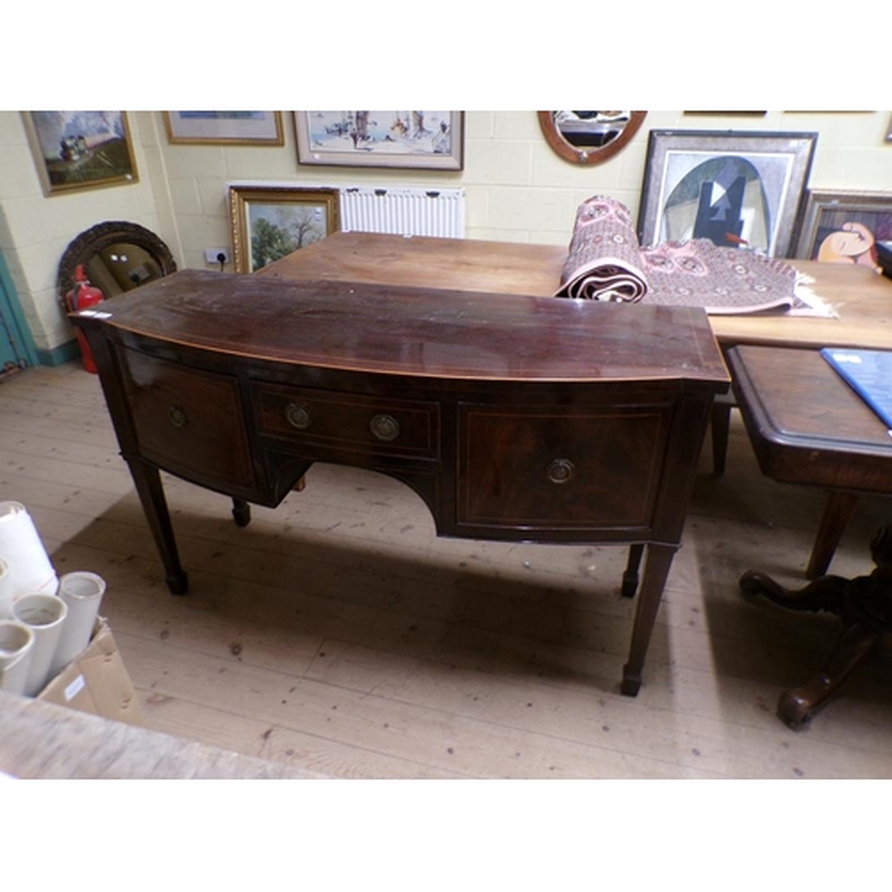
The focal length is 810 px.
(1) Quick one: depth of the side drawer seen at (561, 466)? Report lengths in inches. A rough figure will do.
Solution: 66
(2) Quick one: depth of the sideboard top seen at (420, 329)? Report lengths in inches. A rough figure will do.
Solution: 73
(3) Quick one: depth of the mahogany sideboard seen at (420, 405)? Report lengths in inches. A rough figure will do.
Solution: 65
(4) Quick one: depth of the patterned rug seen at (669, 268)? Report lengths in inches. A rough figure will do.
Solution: 95
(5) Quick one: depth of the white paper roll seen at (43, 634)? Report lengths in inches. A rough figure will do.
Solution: 53
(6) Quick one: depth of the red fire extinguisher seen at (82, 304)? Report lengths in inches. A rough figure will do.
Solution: 146
